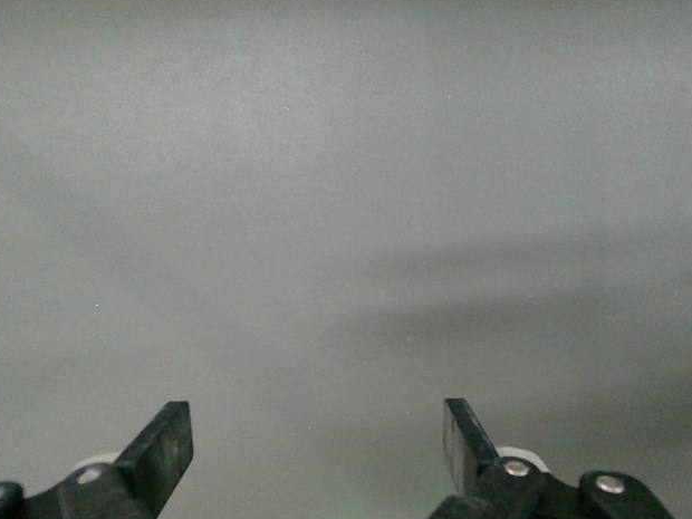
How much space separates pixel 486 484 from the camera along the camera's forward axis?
0.100 meters

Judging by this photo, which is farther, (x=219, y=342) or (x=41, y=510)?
(x=219, y=342)

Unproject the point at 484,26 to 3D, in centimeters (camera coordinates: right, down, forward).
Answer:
(14.8, -24.9, 46.2)

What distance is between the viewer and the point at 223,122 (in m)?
0.490

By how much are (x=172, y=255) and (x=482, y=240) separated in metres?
0.375

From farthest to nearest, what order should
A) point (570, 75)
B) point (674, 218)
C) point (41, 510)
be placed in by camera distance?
point (674, 218), point (570, 75), point (41, 510)

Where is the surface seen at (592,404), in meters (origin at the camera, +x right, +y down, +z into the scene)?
(0.322, 0.190, 0.558)

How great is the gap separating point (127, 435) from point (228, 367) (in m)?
0.180

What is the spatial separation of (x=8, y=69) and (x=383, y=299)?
500 millimetres

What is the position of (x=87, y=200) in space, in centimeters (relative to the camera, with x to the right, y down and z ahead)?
(-30.9, -7.1, 51.4)

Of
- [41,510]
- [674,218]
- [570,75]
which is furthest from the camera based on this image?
[674,218]

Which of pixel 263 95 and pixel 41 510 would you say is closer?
pixel 41 510

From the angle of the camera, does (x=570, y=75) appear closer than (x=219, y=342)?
Yes

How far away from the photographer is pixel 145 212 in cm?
51.6

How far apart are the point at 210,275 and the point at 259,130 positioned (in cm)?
18.4

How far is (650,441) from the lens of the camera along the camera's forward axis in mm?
568

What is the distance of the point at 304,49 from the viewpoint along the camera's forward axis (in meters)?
0.471

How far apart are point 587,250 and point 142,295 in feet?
1.795

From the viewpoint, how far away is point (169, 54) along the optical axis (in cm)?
47.5

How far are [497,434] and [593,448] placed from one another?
131 millimetres

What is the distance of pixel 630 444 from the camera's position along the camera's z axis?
570 mm

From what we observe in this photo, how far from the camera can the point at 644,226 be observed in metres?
0.505

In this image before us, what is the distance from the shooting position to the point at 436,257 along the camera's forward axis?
52.0 centimetres
